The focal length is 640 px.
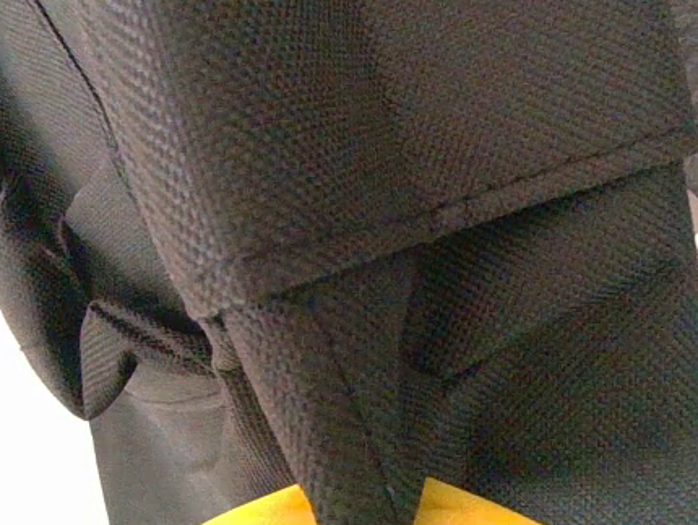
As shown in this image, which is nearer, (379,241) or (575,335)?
(379,241)

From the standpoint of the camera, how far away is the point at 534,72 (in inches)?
2.85

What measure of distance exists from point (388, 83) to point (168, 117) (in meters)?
0.026

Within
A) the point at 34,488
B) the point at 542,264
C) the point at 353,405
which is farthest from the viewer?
the point at 34,488

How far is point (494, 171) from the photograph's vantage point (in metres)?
0.072

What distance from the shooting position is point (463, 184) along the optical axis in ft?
0.236

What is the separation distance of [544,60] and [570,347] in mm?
38

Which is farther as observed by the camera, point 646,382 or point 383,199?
point 646,382

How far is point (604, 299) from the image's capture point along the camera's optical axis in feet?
0.278

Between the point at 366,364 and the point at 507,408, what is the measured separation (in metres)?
0.034

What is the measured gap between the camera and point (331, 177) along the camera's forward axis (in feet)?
0.198

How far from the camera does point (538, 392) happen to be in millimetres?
86

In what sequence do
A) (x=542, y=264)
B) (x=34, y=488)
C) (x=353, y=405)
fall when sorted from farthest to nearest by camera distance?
1. (x=34, y=488)
2. (x=542, y=264)
3. (x=353, y=405)

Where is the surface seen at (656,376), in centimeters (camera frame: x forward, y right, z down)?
(8.7, 4.3, 1.6)

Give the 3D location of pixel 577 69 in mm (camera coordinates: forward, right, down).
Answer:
(73, 27, -23)

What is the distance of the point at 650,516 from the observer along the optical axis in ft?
0.297

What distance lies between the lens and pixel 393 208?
6.6cm

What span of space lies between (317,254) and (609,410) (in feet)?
0.176

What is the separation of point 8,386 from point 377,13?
24.11 inches

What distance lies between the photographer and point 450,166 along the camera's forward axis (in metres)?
0.072

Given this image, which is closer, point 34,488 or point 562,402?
point 562,402

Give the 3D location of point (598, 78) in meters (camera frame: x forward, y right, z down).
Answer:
(0.073, 0.029, -0.022)
